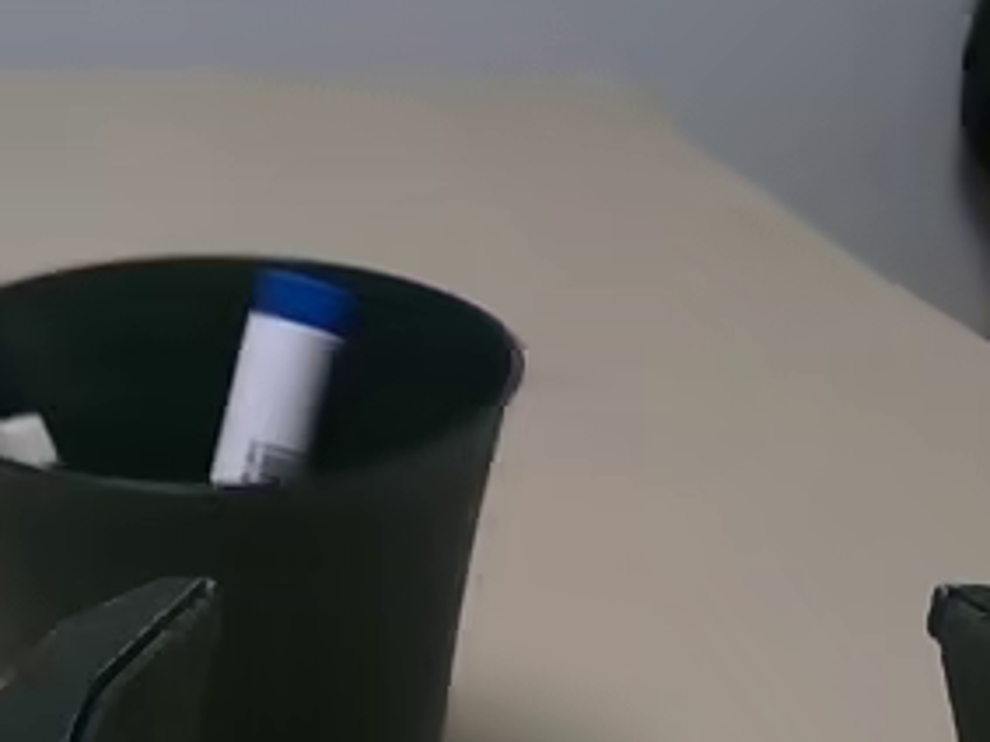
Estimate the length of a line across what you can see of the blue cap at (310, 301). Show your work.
Physical size ≈ 1.7 cm
Edge pixels: (255, 285), (353, 314)
Size in pixels = sqrt((353 - 255)^2 + (314 - 285)^2) = 102 px
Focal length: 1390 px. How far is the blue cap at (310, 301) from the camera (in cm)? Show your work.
Distance = focal length * physical size / size in pixels = 1390 * 1.7 / 102 = 23.2 cm
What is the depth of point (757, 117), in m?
1.628
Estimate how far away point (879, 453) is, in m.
0.464
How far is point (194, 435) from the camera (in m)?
0.238
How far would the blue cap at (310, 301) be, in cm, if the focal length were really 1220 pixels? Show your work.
Distance = focal length * physical size / size in pixels = 1220 * 1.7 / 102 = 20.3 cm
